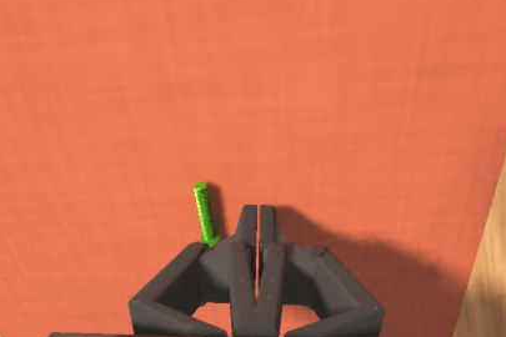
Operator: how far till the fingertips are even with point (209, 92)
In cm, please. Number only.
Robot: 0.5
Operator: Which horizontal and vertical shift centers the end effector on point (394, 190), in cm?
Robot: 6.1 to the right, 1.5 up
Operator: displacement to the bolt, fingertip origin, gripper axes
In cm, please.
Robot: 2.4 to the left, 0.6 up, 0.1 forward
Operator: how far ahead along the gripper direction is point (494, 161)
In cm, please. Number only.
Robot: 0.7
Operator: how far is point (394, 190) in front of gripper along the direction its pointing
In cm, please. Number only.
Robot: 0.8
